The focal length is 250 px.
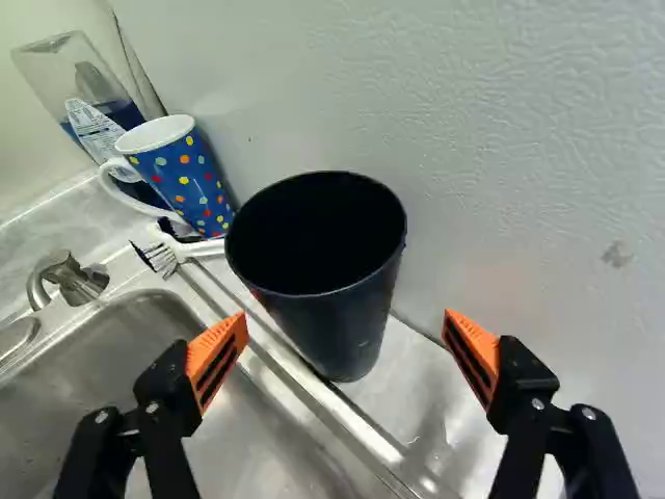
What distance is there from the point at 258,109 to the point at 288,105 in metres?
0.043

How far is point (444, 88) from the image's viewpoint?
0.355 ft

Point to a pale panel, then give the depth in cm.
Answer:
(500, 156), 11.0 cm

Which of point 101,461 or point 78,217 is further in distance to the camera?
point 78,217

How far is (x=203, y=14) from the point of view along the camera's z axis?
17.6 centimetres

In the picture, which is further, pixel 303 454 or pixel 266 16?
pixel 303 454

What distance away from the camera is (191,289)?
31.7cm

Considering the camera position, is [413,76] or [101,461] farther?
[413,76]

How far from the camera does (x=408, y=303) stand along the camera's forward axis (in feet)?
0.775

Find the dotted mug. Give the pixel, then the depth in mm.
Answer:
(185, 176), 294 mm

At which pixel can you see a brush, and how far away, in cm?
(197, 250), 32.4 cm

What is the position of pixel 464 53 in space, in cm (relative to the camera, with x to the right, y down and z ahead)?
(4.8, -8.1, 9.5)

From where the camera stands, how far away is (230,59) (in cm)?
18.9

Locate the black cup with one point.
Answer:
(324,280)

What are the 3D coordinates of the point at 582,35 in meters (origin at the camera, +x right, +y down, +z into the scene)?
(0.075, -0.070, 0.073)

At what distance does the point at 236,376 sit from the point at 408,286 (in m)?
0.191

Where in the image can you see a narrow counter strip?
[410, 400]

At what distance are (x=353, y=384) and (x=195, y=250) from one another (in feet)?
0.842

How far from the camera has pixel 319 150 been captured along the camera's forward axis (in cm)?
18.6

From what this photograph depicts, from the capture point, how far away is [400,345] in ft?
0.806

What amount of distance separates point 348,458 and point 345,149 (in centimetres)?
23.5

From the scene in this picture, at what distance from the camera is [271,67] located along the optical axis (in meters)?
0.166
